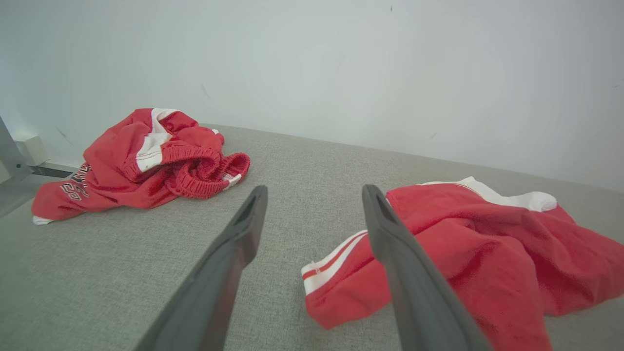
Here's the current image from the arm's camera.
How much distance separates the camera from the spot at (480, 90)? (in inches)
about 21.5 inches
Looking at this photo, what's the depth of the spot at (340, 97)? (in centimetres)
about 58.1 centimetres
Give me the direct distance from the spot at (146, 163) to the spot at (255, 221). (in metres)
about 0.220 metres
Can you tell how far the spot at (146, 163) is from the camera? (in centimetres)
about 24.6 centimetres
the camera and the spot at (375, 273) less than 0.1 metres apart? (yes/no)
no
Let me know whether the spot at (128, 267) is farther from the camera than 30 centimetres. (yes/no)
no
